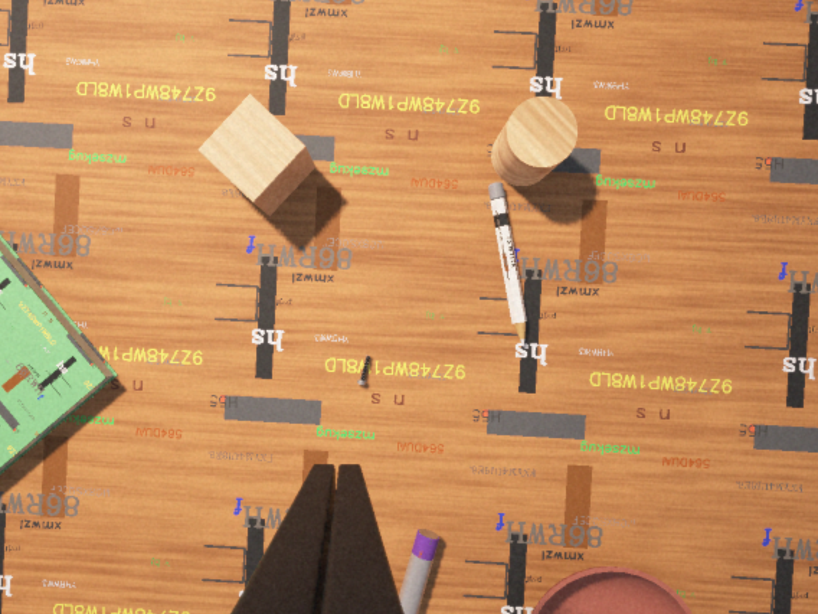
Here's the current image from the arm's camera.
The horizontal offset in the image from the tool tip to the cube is 5.5cm left.
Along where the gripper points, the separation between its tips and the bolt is 18.5cm.
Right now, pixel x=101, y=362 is 25.7cm from the gripper tips.
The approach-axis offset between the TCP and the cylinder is 19.2cm.
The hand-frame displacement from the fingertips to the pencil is 9.1cm right, 0.8cm up and 20.3cm forward.
